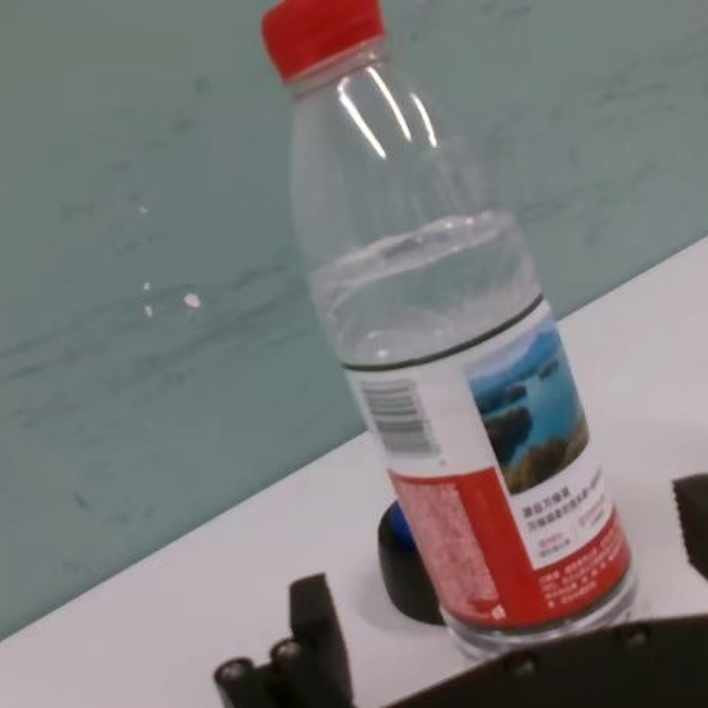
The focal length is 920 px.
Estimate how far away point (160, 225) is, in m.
0.528
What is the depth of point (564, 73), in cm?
64.1
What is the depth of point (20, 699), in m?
0.442
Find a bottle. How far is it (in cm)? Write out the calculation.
Location: (436, 319)
Edges: (336, 353), (537, 278)
Apparent span = √((537 − 336)² + (353 − 278)²) = 215 px
Actual span ≈ 6.1 cm
Distance = focal length × actual span ÷ apparent span = 920 × 6.1 ÷ 215 = 26.1 cm
